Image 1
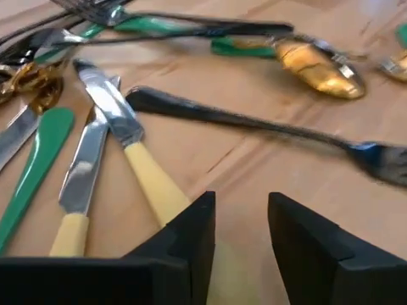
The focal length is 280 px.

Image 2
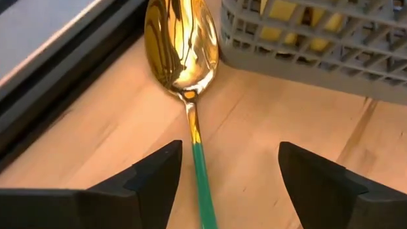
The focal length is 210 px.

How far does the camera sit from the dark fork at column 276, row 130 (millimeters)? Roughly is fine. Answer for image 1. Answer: 152 mm
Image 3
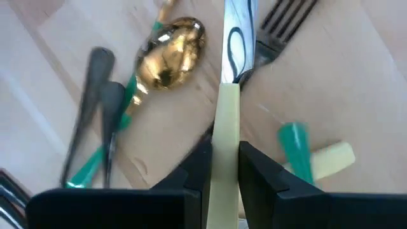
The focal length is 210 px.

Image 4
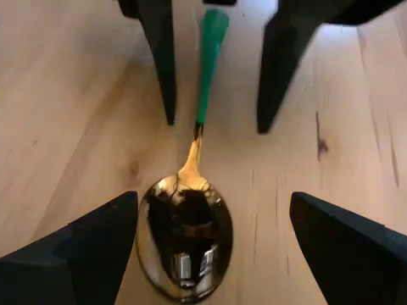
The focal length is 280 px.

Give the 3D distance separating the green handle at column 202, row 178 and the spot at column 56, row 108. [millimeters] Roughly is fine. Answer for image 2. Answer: 83 mm
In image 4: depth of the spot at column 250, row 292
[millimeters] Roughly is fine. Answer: 123 mm
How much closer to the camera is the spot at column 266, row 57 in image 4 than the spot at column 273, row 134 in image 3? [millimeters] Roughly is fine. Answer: 34 mm
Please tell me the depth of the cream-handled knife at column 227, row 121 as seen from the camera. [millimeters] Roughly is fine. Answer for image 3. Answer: 104 mm
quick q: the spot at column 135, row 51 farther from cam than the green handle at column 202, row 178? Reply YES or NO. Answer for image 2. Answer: YES
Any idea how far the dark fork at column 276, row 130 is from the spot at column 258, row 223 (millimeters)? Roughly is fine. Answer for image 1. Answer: 55 mm
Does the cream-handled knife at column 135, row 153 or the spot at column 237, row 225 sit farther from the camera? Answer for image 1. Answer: The cream-handled knife at column 135, row 153
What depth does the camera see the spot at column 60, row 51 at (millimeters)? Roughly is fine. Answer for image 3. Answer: 176 mm
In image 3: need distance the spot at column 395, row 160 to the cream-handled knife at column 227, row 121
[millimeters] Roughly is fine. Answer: 161 mm
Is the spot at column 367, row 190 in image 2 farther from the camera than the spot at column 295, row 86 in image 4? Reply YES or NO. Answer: NO
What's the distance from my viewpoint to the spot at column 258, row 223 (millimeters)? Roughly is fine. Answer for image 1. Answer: 125 mm
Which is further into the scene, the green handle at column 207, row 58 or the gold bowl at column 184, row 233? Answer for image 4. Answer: The green handle
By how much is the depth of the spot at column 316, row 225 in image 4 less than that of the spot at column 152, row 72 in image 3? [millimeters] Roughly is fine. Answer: 73 mm
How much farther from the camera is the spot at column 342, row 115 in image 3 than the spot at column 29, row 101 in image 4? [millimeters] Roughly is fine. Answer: 26 mm
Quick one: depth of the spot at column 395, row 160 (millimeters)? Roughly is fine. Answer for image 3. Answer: 166 mm
